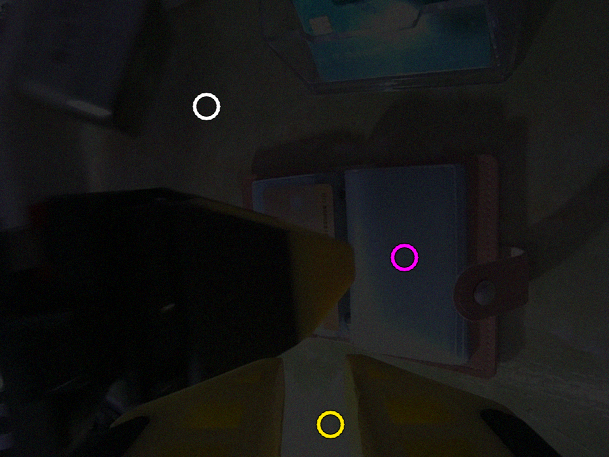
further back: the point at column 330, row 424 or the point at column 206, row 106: The point at column 206, row 106.
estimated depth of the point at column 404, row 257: 18.1 cm.
